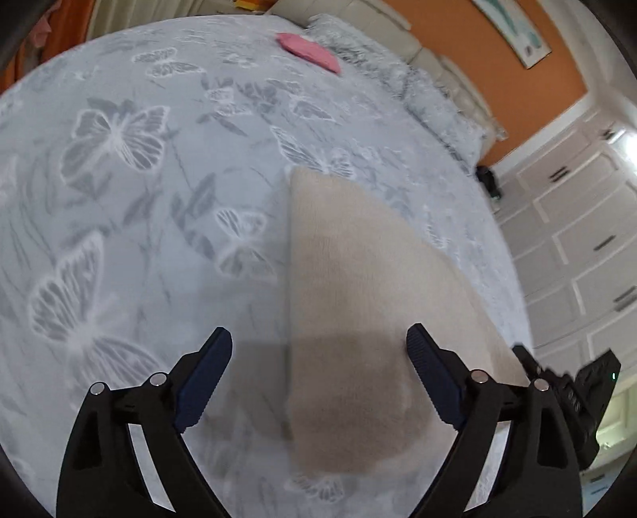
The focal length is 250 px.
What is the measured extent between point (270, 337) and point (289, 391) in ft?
0.140

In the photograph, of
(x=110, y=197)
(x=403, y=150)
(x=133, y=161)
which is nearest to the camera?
(x=110, y=197)

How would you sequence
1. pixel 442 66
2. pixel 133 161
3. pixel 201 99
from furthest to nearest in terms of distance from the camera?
pixel 442 66, pixel 201 99, pixel 133 161

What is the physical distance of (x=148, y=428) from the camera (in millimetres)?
43

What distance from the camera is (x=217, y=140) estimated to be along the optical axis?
226mm

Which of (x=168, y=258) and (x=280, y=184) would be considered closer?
(x=168, y=258)

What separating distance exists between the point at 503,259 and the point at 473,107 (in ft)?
4.042

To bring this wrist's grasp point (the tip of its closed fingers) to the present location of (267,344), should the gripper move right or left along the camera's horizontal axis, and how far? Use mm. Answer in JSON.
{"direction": "left", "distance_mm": 35}

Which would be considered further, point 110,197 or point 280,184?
point 280,184

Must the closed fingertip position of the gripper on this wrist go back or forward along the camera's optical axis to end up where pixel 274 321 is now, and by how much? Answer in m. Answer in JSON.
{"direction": "forward", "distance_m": 0.046}

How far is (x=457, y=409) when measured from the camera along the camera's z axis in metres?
0.064

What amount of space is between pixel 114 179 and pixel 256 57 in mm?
480

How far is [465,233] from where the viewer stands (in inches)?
23.05

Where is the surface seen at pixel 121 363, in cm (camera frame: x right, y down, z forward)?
(-11.7, 6.2, 10.2)

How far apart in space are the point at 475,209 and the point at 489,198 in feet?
4.420

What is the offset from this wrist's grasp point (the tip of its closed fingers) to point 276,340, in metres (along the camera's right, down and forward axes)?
(-0.029, 0.024, 0.040)

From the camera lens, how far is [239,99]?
0.287 metres

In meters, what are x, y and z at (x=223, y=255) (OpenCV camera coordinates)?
(-0.070, -0.003, 0.176)

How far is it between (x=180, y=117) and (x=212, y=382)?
26.8 centimetres

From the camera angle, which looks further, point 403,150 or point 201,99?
point 403,150

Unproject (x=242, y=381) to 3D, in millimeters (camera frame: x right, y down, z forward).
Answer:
(-49, 80, 143)

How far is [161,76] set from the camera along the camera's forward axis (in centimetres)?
22.3

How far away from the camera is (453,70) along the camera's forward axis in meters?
1.123

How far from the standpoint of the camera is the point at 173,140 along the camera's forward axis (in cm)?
19.3

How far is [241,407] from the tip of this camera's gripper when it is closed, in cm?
7.9

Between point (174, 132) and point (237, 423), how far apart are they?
266 mm

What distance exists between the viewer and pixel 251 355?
0.155 m
